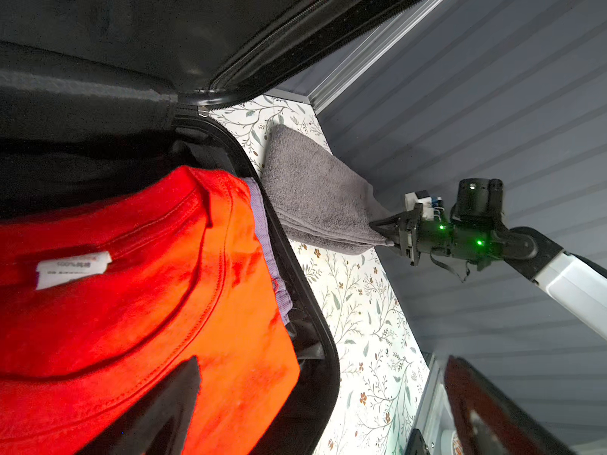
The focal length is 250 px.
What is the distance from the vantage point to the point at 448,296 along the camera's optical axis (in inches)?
24.13

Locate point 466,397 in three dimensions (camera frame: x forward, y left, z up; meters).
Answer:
(0.077, -0.051, -0.050)

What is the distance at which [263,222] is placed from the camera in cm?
28.9

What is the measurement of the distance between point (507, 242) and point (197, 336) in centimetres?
40.6

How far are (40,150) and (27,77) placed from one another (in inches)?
1.98

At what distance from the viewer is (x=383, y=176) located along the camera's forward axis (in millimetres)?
652

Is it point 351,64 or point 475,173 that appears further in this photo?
point 351,64

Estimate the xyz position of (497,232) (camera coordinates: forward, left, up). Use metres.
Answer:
(0.367, -0.295, -0.007)

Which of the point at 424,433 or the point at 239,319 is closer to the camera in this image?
the point at 239,319

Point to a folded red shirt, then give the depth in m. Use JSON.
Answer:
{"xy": [114, 315], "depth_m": 0.152}

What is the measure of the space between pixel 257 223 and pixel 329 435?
313 millimetres

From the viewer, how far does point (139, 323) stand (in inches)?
6.28

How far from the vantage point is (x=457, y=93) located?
0.51m

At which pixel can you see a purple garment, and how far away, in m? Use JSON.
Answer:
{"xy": [262, 220], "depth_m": 0.288}

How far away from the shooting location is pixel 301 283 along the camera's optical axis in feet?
0.97

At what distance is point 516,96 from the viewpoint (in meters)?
0.46

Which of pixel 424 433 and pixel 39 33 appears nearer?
pixel 39 33

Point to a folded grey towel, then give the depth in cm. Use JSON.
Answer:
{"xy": [312, 189], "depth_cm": 48.4}

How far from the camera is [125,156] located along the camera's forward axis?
22.7 cm

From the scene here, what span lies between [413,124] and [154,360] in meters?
0.62
